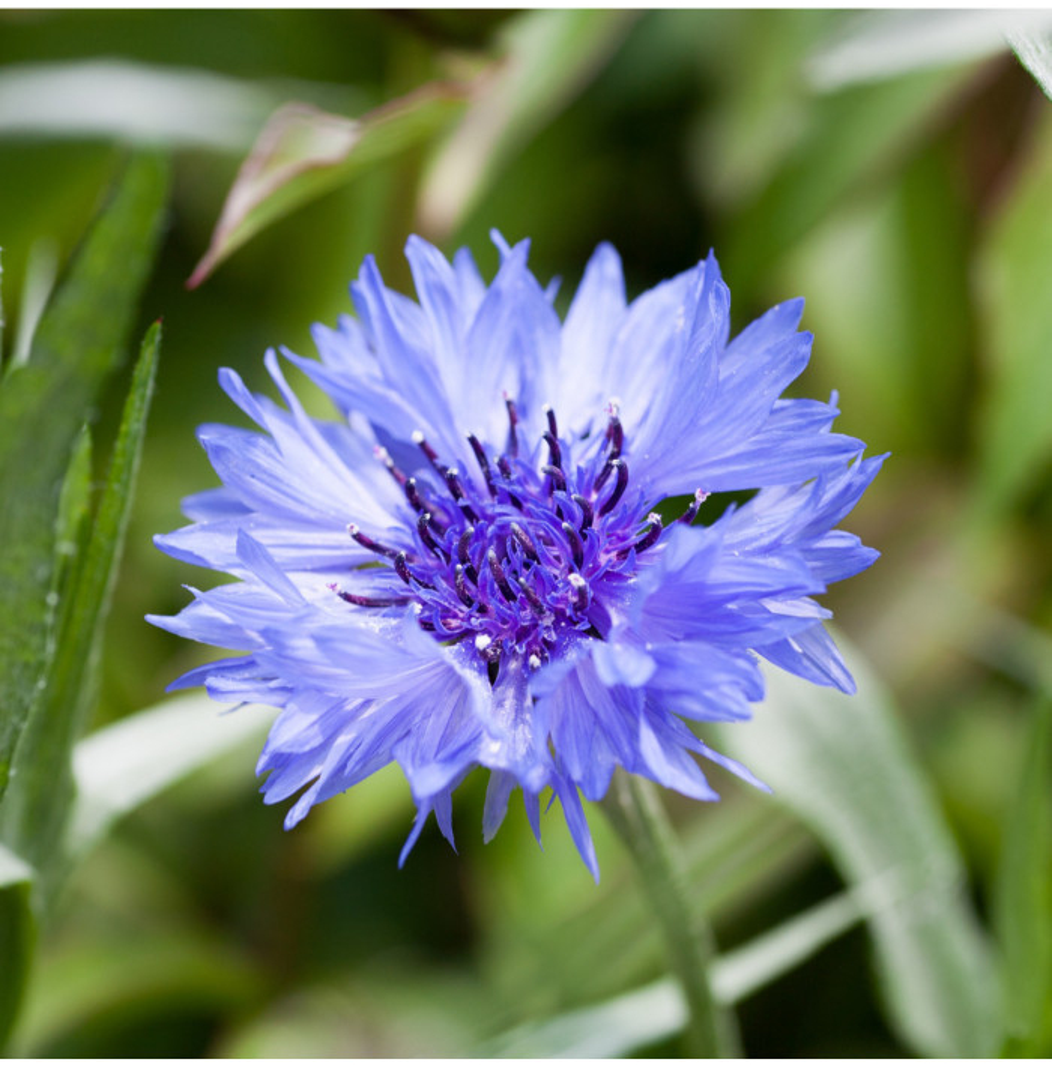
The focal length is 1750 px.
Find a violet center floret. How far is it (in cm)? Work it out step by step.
Pixel: (519, 543)
Endpoints: (350, 603), (699, 491)
Apparent span = √((699 − 350)² + (603 − 491)²) = 367 px
True span ≈ 2.2 cm
Distance = focal length × true span / apparent span = 1750 × 2.2 / 367 = 10.5 cm
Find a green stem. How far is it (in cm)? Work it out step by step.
Pixel: (672, 912)
Endpoints: (618, 771), (723, 1056)
Apparent span = √((723 − 618)² + (1056 − 771)²) = 304 px
True span ≈ 1.8 cm
Distance = focal length × true span / apparent span = 1750 × 1.8 / 304 = 10.4 cm
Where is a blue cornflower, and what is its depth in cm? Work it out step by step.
Pixel: (523, 537)
Endpoints: (157, 621), (860, 446)
Apparent span = √((860 − 157)² + (621 − 446)²) = 724 px
True span ≈ 4.1 cm
Distance = focal length × true span / apparent span = 1750 × 4.1 / 724 = 9.9 cm
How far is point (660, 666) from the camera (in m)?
0.091
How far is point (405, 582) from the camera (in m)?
0.103
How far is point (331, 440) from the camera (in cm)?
11.0
